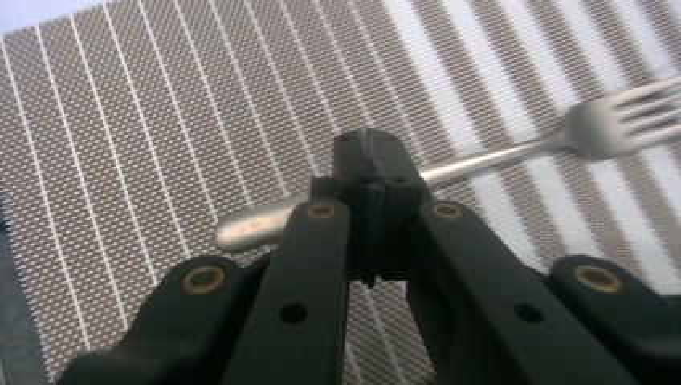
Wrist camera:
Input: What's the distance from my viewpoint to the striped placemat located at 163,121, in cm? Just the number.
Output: 12.4
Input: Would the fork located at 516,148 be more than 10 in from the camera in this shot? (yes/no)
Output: no
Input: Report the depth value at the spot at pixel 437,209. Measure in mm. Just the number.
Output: 82
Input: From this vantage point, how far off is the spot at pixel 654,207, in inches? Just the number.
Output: 5.1
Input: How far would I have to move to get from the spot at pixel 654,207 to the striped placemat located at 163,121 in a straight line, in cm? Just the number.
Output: 18.3
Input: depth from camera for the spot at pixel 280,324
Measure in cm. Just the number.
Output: 5.2
